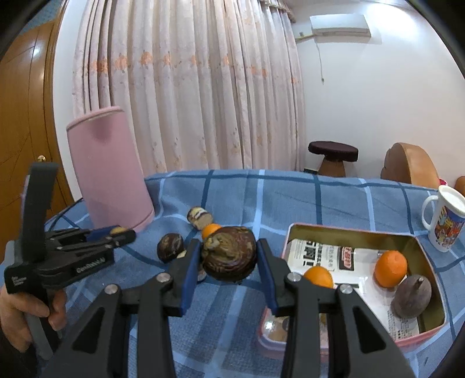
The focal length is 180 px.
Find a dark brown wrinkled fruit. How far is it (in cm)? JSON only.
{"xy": [230, 249], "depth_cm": 10.5}
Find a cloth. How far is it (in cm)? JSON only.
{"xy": [214, 340], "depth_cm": 12.6}
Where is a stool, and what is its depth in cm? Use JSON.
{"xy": [336, 152], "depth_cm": 159.4}
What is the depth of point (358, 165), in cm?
190.9
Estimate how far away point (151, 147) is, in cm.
95.7
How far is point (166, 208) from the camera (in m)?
0.349
